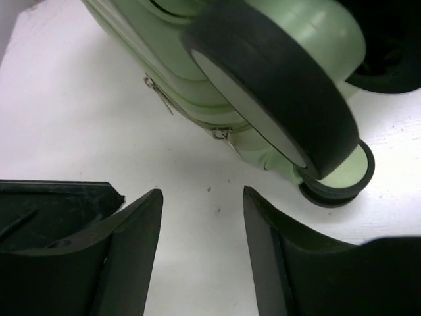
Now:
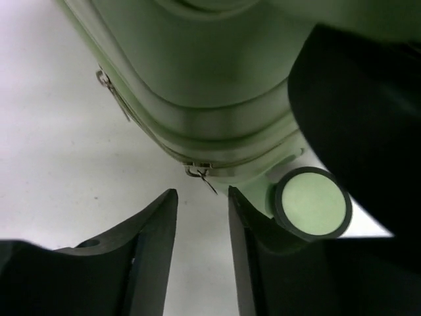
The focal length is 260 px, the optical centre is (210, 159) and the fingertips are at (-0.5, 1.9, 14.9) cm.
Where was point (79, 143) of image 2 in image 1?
[138, 144]
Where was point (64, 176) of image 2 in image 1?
[130, 172]
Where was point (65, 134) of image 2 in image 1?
[128, 139]
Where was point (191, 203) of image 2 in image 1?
[234, 179]
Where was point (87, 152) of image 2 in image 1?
[146, 151]
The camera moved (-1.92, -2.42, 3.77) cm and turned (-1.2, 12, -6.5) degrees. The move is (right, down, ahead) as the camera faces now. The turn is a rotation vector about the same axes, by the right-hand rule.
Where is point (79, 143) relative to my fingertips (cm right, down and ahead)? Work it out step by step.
In image 1: (138, 144)
Lens distortion: small
Without the rotation = (138, 144) rotated by (1.2, -12, 6.5) degrees = (77, 125)
Disparity in y = 125 - 143 = -18 px
Pixels from centre = 125 - 159 = -34 px
Depth = (focal length × move down - pixels from centre × move ahead) / disparity = (260 × (-2.42) - (-34) × 3.77) / (-18) = (-629.2 - (-128.18)) / (-18) = -501.02 / (-18) = 27.8 cm
Right of the camera = (x - centre x) × depth / focal length = (79 - 210) × 27.8 / 260 = -14.0 cm
Down from the camera = (y - centre y) × depth / focal length = (143 - 159) × 27.8 / 260 = -1.7 cm
Offset = (right, down, depth) - fingertips = (-14.0, -1.7, 27.8) - (-0.5, 1.9, 14.9) = (-13.5, -3.6, 12.9) cm
Between the fingers? no
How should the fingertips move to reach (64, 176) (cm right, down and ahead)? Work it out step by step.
In image 1: (130, 172)
Lens distortion: small
Without the rotation = (130, 172) rotated by (1.2, -12, 6.5) degrees = (65, 154)
Disparity in y = 154 - 176 = -22 px
Pixels from centre = 154 - 159 = -5 px
Depth = (focal length × move down - pixels from centre × move ahead) / disparity = (260 × (-2.42) - (-5) × 3.77) / (-22) = (-629.2 - (-18.85)) / (-22) = -610.35 / (-22) = 27.7 cm
Right of the camera = (x - centre x) × depth / focal length = (64 - 210) × 27.7 / 260 = -15.6 cm
Down from the camera = (y - centre y) × depth / focal length = (176 - 159) × 27.7 / 260 = 1.8 cm
Offset = (right, down, depth) - fingertips = (-15.6, 1.8, 27.7) - (-0.5, 1.9, 14.9) = (-15.1, -0.1, 12.8) cm
Between the fingers? no
